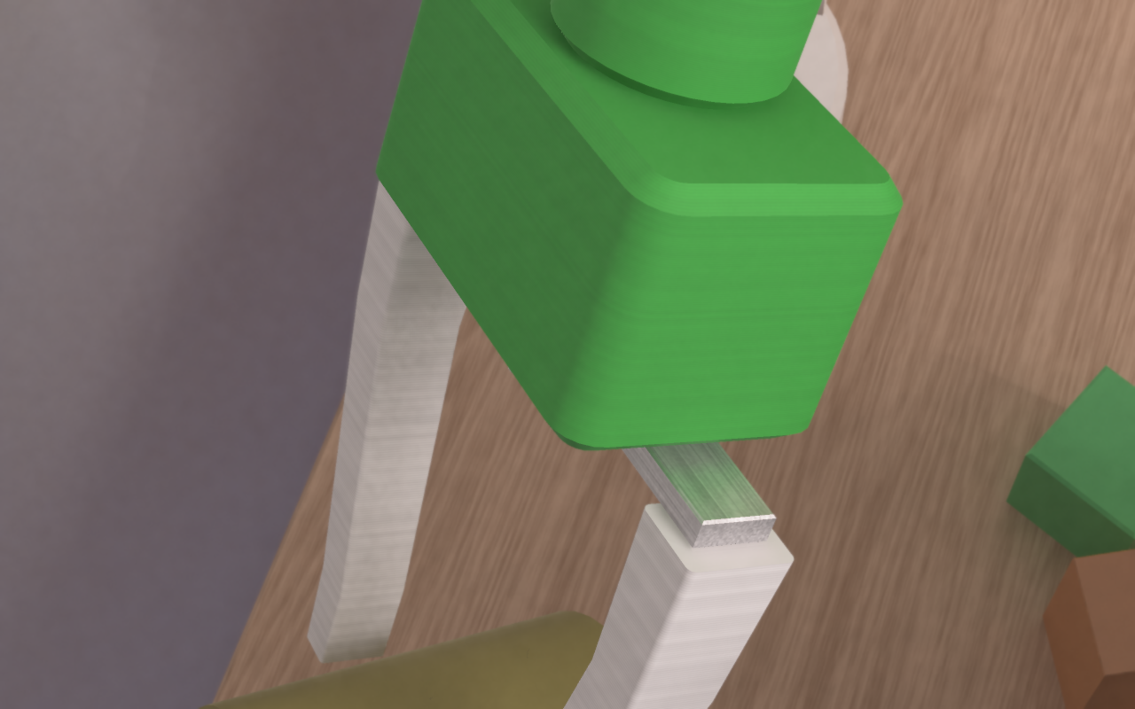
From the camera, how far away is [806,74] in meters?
0.834

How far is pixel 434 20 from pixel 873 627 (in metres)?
0.426

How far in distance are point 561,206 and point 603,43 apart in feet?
0.090

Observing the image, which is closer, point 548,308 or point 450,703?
point 548,308

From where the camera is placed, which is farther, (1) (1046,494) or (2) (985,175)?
(2) (985,175)

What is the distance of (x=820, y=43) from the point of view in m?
0.840

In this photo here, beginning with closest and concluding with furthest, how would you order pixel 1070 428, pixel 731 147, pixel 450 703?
pixel 731 147, pixel 450 703, pixel 1070 428

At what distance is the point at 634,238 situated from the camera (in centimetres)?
35.2

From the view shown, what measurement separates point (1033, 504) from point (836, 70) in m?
0.178

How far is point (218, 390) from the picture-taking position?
47.14 inches

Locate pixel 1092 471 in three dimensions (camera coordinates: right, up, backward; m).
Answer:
(0.176, -0.039, -0.754)

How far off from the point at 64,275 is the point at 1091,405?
0.434 meters

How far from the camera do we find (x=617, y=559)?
79.2 cm

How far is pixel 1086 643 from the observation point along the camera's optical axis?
28.53 inches

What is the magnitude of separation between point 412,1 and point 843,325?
98.8 centimetres

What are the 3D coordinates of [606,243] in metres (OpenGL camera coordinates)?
(0.006, 0.018, -0.357)

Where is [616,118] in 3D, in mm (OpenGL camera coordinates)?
(8, 38, -362)

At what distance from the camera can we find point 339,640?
1.646 ft

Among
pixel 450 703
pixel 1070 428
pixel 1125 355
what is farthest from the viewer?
pixel 1125 355

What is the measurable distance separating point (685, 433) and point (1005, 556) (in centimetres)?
43.3

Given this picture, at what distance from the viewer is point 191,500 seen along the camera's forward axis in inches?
47.55

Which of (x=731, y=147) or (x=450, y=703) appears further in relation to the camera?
(x=450, y=703)

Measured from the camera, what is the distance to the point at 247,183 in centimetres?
114.3
